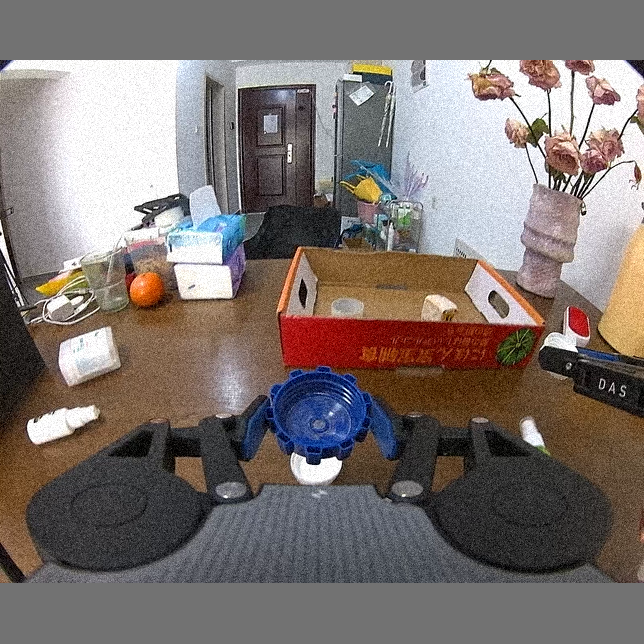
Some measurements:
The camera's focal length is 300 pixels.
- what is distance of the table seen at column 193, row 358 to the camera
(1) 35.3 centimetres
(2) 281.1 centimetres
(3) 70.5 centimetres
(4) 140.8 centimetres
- 1
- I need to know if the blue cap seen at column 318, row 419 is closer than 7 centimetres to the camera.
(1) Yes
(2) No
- 2
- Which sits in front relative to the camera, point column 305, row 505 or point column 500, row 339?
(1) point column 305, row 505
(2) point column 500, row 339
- 1
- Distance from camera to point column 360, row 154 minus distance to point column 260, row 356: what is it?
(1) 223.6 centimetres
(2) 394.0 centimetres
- 1
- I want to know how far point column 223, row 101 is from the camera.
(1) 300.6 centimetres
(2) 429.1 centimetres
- 1
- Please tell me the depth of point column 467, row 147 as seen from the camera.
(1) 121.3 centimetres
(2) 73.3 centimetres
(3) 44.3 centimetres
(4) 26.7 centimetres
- 1
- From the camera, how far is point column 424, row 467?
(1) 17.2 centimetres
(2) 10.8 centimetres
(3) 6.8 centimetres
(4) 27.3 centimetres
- 3
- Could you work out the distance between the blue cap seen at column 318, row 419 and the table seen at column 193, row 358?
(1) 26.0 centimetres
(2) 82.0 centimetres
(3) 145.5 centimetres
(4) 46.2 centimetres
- 1
